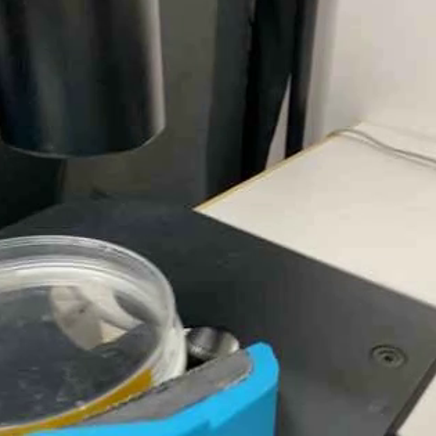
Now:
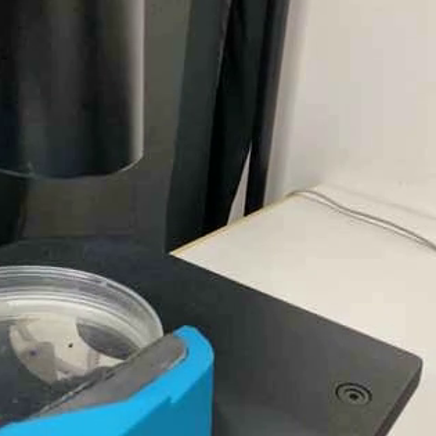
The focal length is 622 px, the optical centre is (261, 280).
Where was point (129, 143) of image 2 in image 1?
[150, 117]
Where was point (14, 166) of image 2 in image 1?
[37, 146]
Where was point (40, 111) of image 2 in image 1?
[57, 92]
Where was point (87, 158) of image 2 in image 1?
[108, 136]
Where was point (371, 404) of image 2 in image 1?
[406, 367]
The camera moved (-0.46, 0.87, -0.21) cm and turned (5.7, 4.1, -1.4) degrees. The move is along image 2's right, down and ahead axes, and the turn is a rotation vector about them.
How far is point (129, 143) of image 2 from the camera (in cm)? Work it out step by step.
Match in image 1: (150, 117)
Lens distortion: small
With the camera's turn undone = (150, 117) rotated by (-5.7, -4.1, 1.4) degrees = (110, 177)
Shift in y = 177 - 143 = 34 px
Pixels from centre = 177 - 280 = -103 px
Depth = (focal length * move down - pixels from centre * move ahead) / shift = (622 * 0.87 - (-103) * (-0.21)) / 34 = (541.14 - 21.63) / 34 = 519.51 / 34 = 15.3 cm
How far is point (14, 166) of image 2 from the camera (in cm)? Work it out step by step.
Match in image 1: (37, 146)
Lens distortion: small
With the camera's turn undone = (37, 146) rotated by (-5.7, -4.1, 1.4) degrees = (-8, 201)
Shift in y = 201 - 166 = 35 px
Pixels from centre = 201 - 280 = -79 px
Depth = (focal length * move down - pixels from centre * move ahead) / shift = (622 * 0.87 - (-79) * (-0.21)) / 35 = (541.14 - 16.59) / 35 = 524.55 / 35 = 15.0 cm
